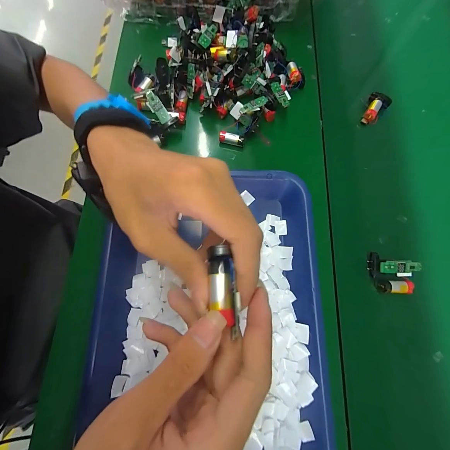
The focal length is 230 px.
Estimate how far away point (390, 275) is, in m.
0.274
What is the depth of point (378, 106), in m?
0.350
